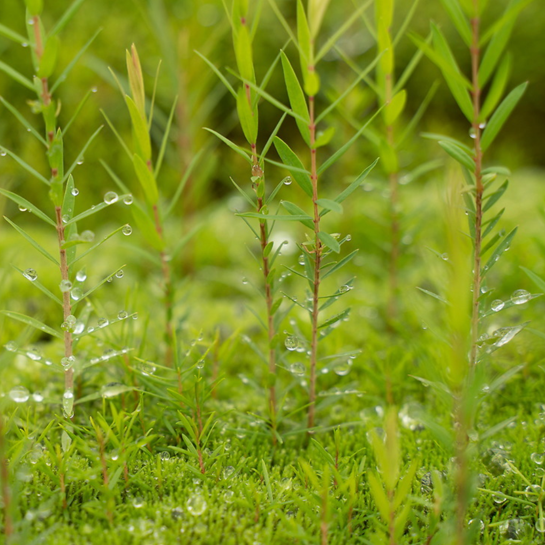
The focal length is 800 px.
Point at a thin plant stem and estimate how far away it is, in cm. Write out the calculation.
Location: (315, 268)
Endpoints: (312, 96), (312, 426)
Apparent size = 426 - 96 = 330 px
True size: about 5.1 cm
Distance = focal length * true size / apparent size = 800 * 5.1 / 330 = 12.4 cm
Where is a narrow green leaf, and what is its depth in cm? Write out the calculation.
Location: (296, 98)
Endpoints: (282, 53), (309, 146)
Apparent size = sqrt((309 - 282)^2 + (146 - 53)^2) = 97 px
True size: about 1.4 cm
Distance = focal length * true size / apparent size = 800 * 1.4 / 97 = 11.5 cm
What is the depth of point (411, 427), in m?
0.137
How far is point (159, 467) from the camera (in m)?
0.119
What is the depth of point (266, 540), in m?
0.111
